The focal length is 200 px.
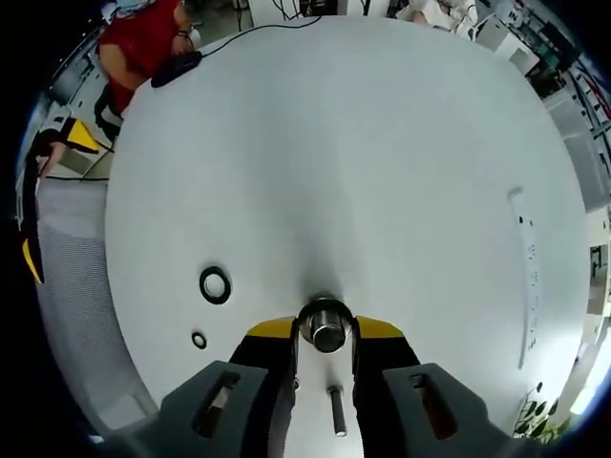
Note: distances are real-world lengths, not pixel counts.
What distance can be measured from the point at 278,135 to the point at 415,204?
0.492ft

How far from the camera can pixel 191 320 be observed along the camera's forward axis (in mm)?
162

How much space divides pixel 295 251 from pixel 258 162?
0.302 feet

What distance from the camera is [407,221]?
0.561 feet

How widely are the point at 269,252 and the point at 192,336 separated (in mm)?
124

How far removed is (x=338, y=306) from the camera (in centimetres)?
12.4

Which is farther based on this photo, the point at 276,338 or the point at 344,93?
the point at 344,93

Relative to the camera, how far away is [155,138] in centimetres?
19.5

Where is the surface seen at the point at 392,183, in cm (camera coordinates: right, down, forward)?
(7.4, -4.5, 17.6)

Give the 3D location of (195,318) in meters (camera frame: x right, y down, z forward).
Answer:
(-0.117, 0.085, 0.162)

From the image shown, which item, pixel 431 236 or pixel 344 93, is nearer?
pixel 431 236

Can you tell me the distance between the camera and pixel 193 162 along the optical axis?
185 mm

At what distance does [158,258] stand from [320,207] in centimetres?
18.2

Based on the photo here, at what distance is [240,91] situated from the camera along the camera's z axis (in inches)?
7.81

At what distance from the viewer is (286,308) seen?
163mm

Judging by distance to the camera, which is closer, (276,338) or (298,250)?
(276,338)

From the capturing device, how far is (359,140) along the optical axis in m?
0.18

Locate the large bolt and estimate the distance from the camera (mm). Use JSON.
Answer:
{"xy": [326, 334], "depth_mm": 95}
